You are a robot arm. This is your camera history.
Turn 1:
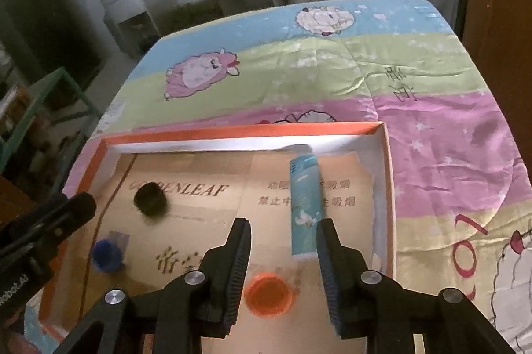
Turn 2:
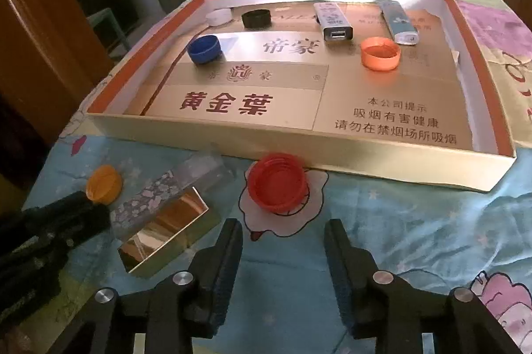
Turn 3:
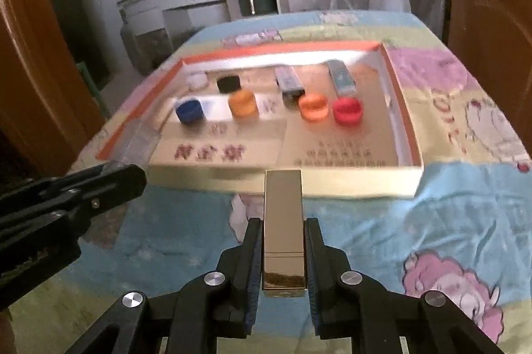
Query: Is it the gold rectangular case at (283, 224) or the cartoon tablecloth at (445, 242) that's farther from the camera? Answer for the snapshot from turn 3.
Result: The more distant is the cartoon tablecloth.
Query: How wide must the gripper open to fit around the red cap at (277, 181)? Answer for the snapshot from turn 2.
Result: The red cap at (277, 181): about 3.4 centimetres.
